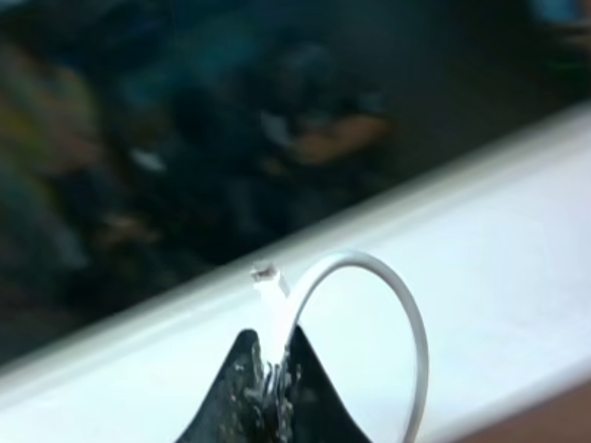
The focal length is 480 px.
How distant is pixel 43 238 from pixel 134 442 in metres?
0.32

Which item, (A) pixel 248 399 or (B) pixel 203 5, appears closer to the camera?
(A) pixel 248 399

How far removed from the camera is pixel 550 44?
2.330ft

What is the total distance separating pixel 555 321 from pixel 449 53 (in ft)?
1.45

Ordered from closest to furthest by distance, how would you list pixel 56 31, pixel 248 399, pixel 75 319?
pixel 248 399, pixel 56 31, pixel 75 319

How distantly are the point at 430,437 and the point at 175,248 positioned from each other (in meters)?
0.50

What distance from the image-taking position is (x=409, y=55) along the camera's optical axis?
0.69m

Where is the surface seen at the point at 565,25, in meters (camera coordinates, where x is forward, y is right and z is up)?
(0.693, 0.381, 0.279)

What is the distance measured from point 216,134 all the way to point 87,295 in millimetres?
302

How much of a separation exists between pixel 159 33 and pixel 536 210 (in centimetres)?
59.3

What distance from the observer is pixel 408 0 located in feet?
2.19

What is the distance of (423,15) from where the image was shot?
67.7 cm

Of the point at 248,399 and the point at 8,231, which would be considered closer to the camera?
the point at 248,399

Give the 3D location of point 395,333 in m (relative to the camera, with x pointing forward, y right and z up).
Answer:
(0.725, 0.145, -0.165)

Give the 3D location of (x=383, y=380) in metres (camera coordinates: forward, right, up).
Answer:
(0.737, 0.130, -0.238)

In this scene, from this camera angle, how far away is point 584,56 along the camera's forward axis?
698 mm

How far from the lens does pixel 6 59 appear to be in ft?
1.94

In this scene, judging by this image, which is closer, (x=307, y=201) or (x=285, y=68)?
(x=285, y=68)

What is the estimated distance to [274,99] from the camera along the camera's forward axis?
2.196ft

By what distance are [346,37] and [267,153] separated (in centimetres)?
19.7

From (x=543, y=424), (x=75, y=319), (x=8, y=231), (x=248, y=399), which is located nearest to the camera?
(x=248, y=399)

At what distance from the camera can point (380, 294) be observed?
27.86 inches

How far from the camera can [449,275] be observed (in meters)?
0.72
